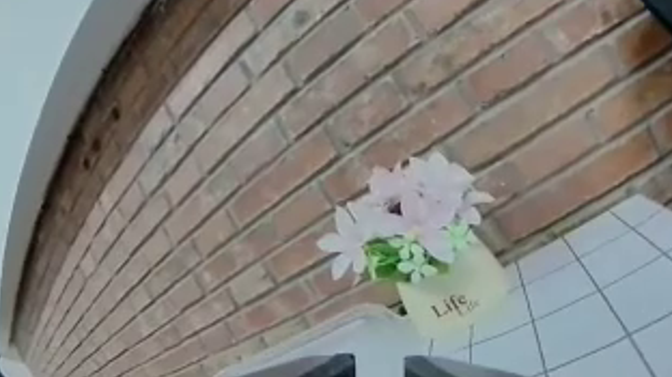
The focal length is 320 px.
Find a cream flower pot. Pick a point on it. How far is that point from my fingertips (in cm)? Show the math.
Where the fingertips would meet: pixel (353, 355), depth ~ 10.7 cm
Cream flower pot: pixel (455, 289), depth ~ 33.5 cm
Forward = object depth - fingertip depth = 33.5 - 10.7 = 22.8 cm
Right of the fingertips ~ 9.4 cm
Down from the fingertips ~ 4.0 cm
Straight-line distance = sqrt(forward**2 + right**2 + down**2) = sqrt(22.8**2 + 9.4**2 + 4.0**2) = 25.0 cm
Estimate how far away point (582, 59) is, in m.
0.350
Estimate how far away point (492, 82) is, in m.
0.390
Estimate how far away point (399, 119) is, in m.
0.435
